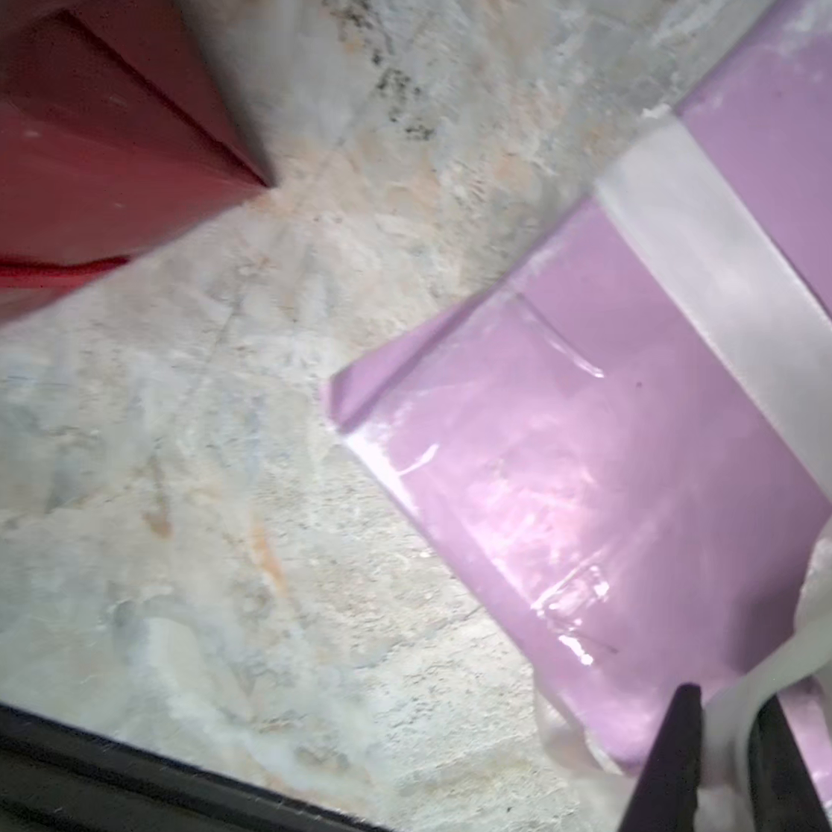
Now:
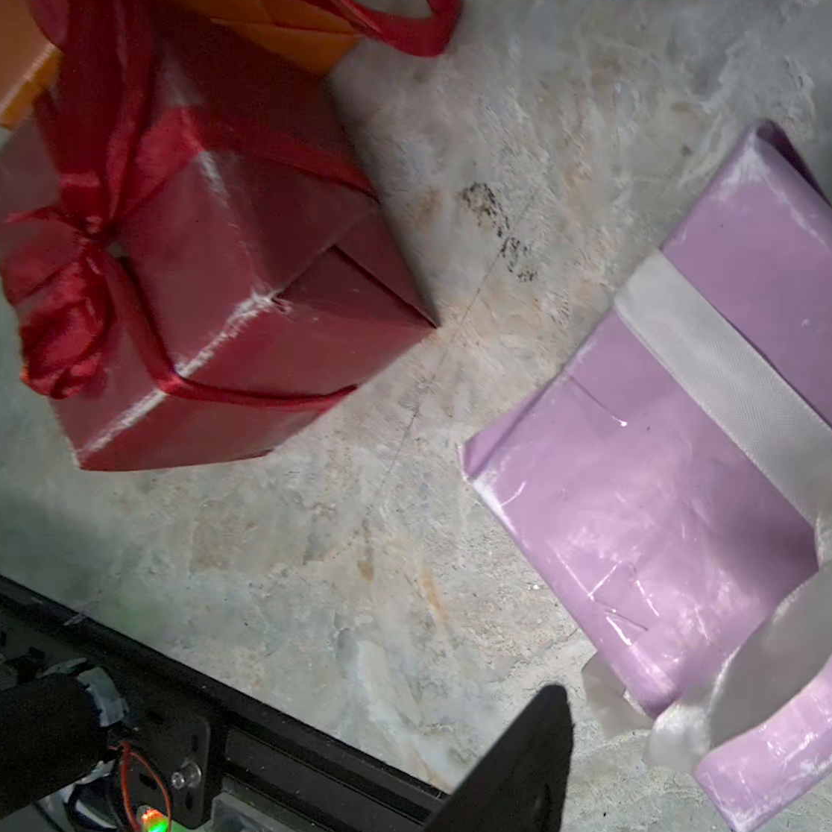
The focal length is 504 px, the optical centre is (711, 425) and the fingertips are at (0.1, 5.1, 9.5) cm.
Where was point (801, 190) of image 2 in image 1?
out of view
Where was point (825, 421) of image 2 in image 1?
out of view
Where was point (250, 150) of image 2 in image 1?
out of view
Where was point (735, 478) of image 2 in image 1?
[755, 460]
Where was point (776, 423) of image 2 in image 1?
[823, 393]
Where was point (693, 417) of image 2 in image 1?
[706, 372]
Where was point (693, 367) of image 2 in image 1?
[713, 301]
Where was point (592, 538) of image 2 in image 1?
[542, 531]
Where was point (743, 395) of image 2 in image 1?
[781, 349]
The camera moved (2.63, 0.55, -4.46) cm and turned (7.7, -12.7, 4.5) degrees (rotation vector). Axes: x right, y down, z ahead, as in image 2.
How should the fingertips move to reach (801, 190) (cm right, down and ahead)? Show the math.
Same point in image 1: out of view, so can't triangulate
Estimated depth ≈ 13.5 cm
Right of the camera ≈ 2.4 cm
Down from the camera ≈ -5.9 cm
From the fingertips = (right, down, depth) − fingertips = (2.4, -5.9, 13.5) − (0.1, 5.1, 9.5) = (2.3, -11.0, 4.0) cm
Between the fingers? no
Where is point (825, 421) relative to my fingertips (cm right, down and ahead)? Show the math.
Same point in image 1: out of view, so can't triangulate
Estimated depth ≈ 13.5 cm
Right of the camera = (x − centre x) × depth / focal length = (825 − 711) × 13.5 / 504 = 3.1 cm
Down from the camera = (y − centre y) × depth / focal length = (421 − 425) × 13.5 / 504 = -0.1 cm
From the fingertips = (right, down, depth) − fingertips = (3.1, -0.1, 13.5) − (0.1, 5.1, 9.5) = (3.0, -5.2, 4.0) cm
Between the fingers? no
